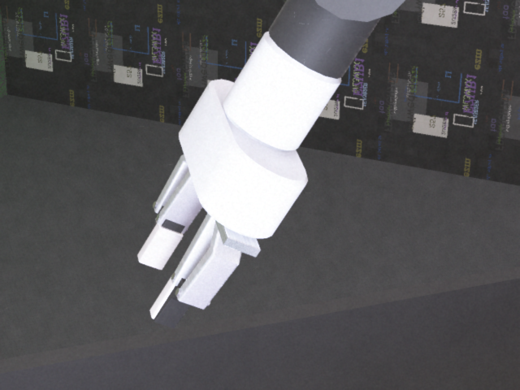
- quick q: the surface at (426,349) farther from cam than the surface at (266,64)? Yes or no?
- Yes.
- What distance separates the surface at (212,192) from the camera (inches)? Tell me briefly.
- 25.8 in.
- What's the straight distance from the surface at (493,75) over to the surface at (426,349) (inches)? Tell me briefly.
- Looks like 101.5 in.
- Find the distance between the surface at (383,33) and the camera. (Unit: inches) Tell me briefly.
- I'd say 143.5 in.
